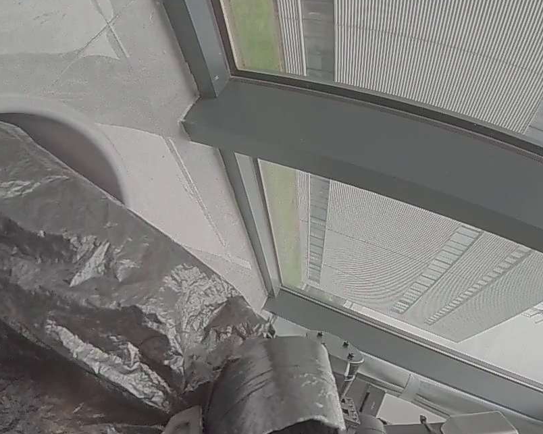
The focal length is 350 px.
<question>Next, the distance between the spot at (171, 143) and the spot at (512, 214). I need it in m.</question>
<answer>0.63 meters</answer>
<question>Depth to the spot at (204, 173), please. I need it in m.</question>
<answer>0.85 meters</answer>
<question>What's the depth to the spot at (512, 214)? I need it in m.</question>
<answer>0.53 meters</answer>
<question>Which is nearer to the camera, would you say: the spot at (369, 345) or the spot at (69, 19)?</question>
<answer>The spot at (69, 19)</answer>
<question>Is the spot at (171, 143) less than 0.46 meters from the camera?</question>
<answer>No</answer>
